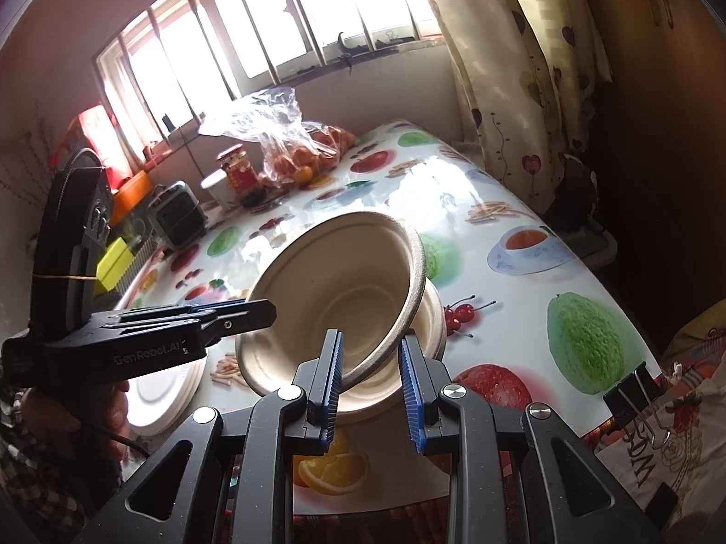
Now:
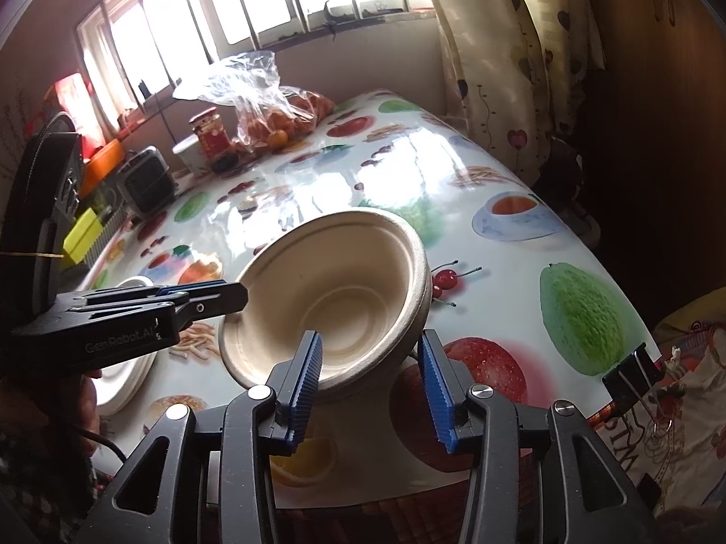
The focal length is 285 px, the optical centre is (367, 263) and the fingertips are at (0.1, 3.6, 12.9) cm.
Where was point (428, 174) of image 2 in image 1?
[447, 209]
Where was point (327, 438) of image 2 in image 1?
[361, 454]
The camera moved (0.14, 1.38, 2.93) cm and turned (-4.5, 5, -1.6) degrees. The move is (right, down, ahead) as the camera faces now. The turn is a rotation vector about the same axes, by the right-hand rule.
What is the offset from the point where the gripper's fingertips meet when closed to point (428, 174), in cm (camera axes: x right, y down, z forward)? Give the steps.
Same point in image 1: (447, 209)
Lens distortion: too large to triangulate
Depth by eye ~ 31.2 cm
Right of the camera ~ 7.1 cm
Down from the camera ~ -10.4 cm
Offset = (right, down, depth) - fingertips = (7.1, -10.4, 31.2) - (0.1, 3.6, 12.9) = (7.0, -14.0, 18.3) cm
If I closed now, would that point be between the fingertips? no
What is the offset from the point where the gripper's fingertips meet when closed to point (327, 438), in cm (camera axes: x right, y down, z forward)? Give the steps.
Same point in image 1: (361, 454)
Lens distortion: too large to triangulate
Depth by eye ~ 15.0 cm
Right of the camera ~ -2.4 cm
Down from the camera ~ 10.8 cm
Offset = (right, down, depth) - fingertips = (-2.4, 10.8, 15.0) - (0.1, 3.6, 12.9) = (-2.5, 7.2, 2.1) cm
If I closed now, would that point be between the fingertips? no
